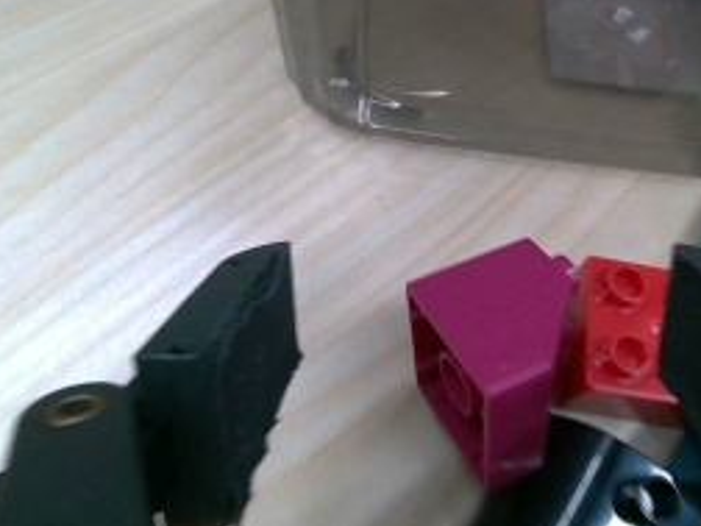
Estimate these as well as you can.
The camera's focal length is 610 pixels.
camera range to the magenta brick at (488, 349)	0.10 meters.
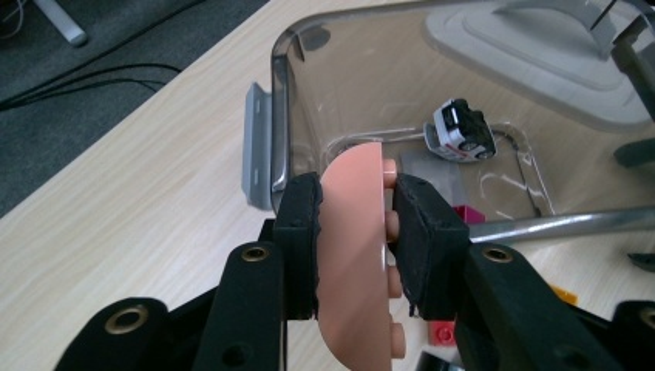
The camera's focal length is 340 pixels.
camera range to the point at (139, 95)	1.23 meters.
